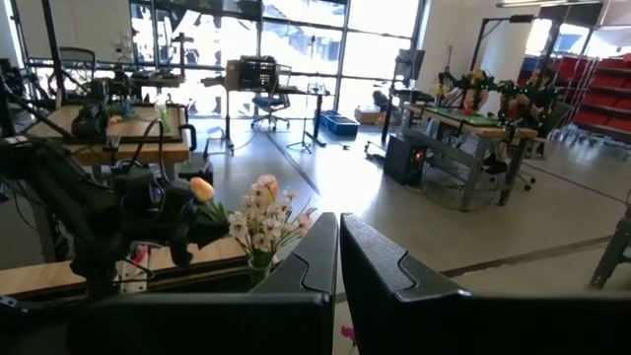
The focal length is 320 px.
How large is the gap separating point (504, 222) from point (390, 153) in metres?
1.42

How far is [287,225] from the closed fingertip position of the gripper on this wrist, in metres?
0.41

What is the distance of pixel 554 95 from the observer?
335.2 cm

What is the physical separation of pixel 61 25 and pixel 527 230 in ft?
17.89

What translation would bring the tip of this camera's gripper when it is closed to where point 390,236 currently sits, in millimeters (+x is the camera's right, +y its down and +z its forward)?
(648, 497, 2590)

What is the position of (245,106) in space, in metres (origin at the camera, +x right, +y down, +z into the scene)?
(-1.075, -1.110, 5.175)

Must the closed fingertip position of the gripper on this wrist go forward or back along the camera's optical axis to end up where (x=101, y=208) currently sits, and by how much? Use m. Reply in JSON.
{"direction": "forward", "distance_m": 0.474}

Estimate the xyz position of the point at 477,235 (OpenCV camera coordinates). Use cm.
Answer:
(146.5, 53.5, 283.2)

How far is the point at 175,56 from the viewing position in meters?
4.10

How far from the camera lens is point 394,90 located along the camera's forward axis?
14.078 ft

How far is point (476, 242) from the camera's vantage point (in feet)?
8.94

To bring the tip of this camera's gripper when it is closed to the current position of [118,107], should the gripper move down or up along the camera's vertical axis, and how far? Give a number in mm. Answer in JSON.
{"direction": "up", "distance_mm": 453}

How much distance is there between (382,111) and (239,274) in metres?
5.27

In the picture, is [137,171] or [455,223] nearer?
[137,171]

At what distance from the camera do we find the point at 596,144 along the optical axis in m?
5.37

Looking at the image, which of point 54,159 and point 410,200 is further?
point 410,200

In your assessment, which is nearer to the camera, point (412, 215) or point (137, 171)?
point (137, 171)

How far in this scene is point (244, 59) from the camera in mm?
4143

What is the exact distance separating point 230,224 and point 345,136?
4.85m

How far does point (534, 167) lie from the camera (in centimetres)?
474.6

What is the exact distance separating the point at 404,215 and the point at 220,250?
2.48 m

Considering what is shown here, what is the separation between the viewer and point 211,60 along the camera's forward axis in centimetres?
447.4

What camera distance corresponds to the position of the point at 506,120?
322.4cm

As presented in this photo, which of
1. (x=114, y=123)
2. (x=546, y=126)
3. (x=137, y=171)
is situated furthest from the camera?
(x=546, y=126)

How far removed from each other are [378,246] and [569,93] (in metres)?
6.63

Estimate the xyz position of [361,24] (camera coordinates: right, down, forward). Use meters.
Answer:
(0.774, -2.396, 5.081)

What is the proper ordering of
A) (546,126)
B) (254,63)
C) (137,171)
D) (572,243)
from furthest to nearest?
(254,63)
(546,126)
(572,243)
(137,171)
